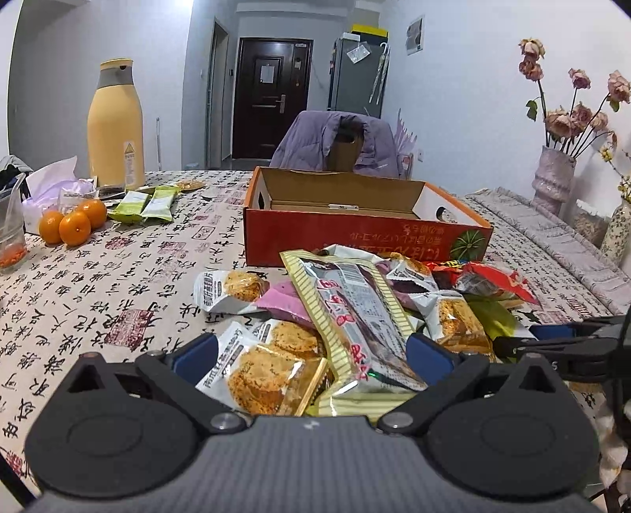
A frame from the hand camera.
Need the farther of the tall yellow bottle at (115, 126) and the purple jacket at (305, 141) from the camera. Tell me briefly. The purple jacket, by depth.
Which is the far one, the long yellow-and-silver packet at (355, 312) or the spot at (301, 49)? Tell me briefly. The spot at (301, 49) is farther.
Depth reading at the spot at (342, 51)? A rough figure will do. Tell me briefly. I'd estimate 8 feet.
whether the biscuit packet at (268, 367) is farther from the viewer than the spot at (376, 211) nope
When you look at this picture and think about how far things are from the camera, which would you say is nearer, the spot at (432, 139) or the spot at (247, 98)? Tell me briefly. The spot at (432, 139) is closer to the camera.
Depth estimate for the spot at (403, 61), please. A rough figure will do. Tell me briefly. Its depth is about 7 feet.
